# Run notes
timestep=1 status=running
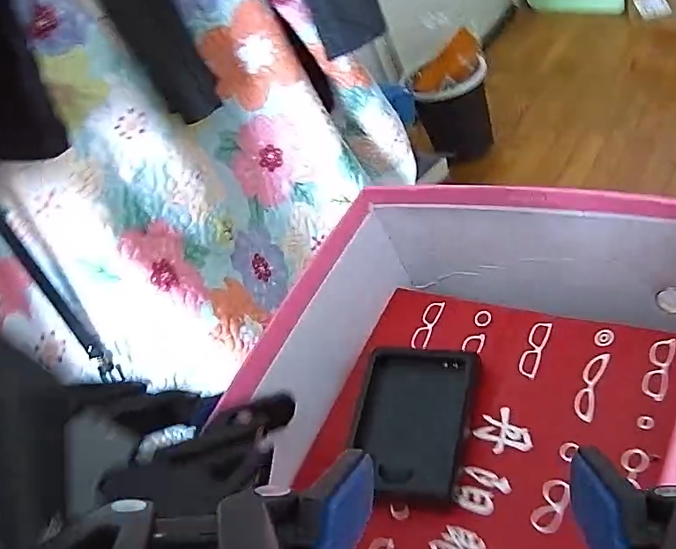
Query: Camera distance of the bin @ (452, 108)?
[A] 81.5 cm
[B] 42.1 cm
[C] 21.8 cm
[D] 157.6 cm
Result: D
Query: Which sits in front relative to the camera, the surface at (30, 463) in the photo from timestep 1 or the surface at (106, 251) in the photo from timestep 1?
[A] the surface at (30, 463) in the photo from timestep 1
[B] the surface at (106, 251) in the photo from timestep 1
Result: A
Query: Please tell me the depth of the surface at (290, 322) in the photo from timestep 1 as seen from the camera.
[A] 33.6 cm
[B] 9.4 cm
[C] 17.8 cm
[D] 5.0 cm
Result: A
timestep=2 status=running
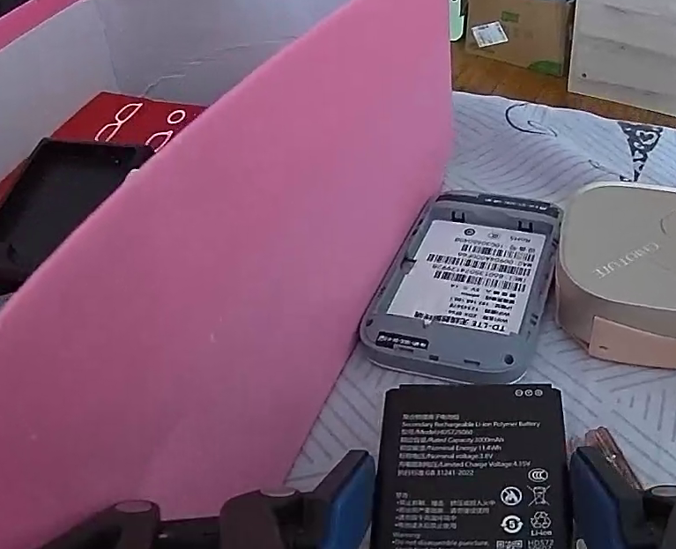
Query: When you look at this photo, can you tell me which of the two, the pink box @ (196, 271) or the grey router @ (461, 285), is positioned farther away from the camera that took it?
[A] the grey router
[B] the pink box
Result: A
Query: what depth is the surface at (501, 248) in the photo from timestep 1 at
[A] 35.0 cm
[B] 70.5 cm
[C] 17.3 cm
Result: A
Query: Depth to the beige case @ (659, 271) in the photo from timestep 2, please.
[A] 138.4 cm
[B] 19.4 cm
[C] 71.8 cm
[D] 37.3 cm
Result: B
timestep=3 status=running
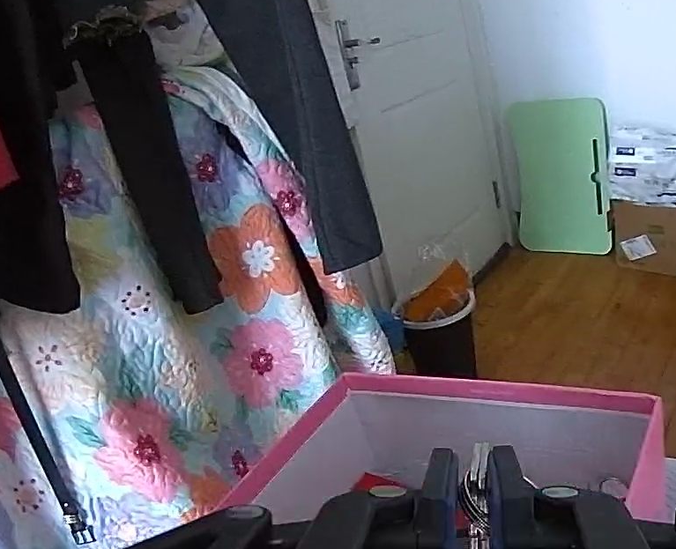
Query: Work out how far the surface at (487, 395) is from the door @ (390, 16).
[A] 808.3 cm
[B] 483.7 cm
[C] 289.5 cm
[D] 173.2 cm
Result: D
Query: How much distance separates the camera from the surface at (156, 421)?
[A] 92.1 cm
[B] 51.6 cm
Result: A
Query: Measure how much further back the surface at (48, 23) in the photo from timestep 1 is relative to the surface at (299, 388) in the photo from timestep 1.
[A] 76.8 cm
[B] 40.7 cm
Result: B
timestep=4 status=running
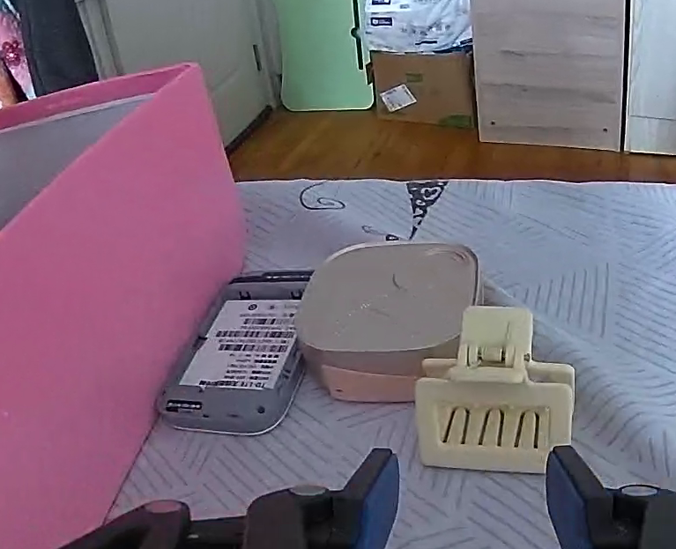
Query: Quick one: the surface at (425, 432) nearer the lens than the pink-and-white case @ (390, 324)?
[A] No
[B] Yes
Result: B
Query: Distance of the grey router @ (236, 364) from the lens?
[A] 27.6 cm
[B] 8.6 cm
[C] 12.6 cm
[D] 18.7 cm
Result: A
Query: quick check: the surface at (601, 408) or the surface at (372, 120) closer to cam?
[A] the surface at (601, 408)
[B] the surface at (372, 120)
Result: A
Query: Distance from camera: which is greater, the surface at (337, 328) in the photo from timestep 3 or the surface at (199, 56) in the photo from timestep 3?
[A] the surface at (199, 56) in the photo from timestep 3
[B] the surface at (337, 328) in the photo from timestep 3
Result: B
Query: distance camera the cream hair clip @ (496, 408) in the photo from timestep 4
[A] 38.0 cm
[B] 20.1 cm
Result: B
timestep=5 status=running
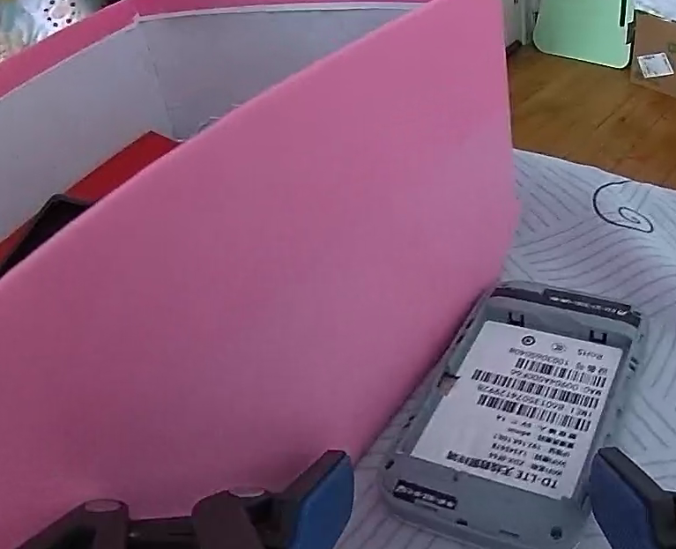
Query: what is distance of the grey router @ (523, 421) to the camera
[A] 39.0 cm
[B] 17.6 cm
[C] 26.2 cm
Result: B
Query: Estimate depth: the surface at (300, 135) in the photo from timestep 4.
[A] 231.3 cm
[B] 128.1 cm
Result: A
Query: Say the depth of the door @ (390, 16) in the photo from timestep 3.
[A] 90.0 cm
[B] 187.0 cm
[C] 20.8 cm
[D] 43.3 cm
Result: B
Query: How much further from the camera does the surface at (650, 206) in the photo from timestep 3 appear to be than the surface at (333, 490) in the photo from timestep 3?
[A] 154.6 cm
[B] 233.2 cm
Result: A
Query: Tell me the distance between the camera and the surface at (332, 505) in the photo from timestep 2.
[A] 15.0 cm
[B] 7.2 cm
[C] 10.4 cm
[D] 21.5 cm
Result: C
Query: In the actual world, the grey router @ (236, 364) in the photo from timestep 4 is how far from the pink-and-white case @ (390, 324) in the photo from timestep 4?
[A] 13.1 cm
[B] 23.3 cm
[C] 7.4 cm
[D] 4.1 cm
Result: C
